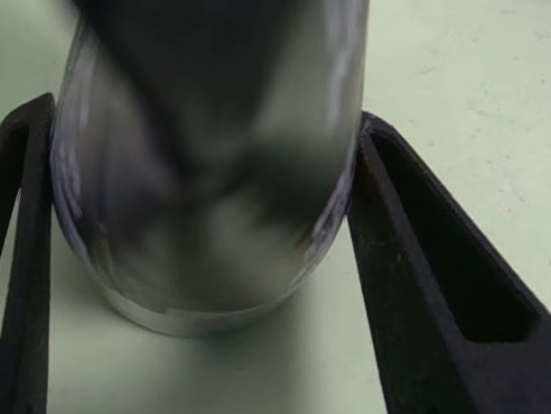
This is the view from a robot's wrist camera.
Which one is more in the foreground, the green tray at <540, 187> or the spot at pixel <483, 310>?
spot at pixel <483, 310>
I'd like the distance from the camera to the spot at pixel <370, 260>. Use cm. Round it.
12
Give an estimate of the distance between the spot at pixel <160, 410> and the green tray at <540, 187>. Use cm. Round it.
9
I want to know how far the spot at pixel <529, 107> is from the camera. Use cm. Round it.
16
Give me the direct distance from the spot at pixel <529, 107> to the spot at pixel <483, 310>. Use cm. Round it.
7
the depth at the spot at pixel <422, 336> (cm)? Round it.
10
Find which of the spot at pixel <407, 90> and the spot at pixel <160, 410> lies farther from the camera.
spot at pixel <407, 90>
